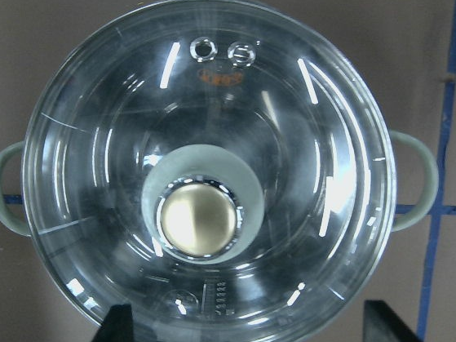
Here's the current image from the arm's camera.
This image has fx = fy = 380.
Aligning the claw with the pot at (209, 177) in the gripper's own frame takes 1.6 centimeters left and 5.3 centimeters up.
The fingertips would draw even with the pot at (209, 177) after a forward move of 3.3 centimeters.
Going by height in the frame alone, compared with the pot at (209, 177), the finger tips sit lower.
